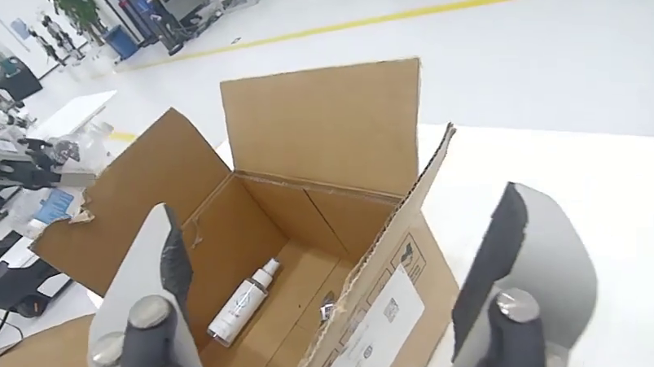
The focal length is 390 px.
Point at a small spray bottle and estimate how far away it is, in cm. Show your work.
Position in the image: (248, 297)
Endpoints: (216, 339), (276, 259)
Apparent size = sqrt((276 - 216)^2 + (339 - 259)^2) = 100 px
Actual size: about 13.2 cm
Depth = focal length * actual size / apparent size = 390 * 13.2 / 100 = 51.5 cm
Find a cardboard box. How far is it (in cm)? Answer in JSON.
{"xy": [325, 192], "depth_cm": 41.8}
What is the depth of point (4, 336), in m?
2.04
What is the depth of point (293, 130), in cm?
42.0
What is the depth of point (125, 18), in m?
5.15
